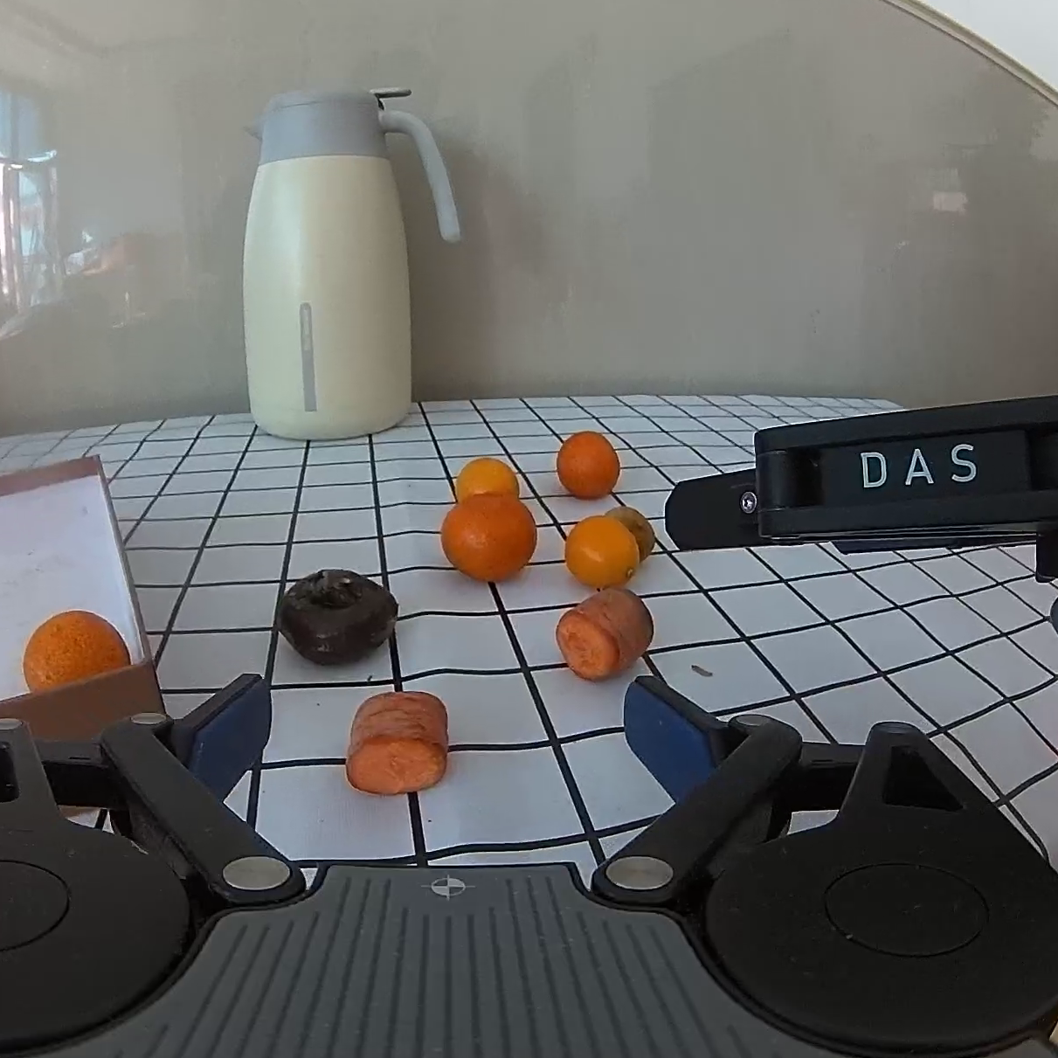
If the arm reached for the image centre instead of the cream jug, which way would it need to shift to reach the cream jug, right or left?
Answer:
Left.
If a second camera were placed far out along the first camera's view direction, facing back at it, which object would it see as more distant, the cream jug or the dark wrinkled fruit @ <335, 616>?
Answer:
The dark wrinkled fruit.
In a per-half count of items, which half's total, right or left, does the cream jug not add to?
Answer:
Right.
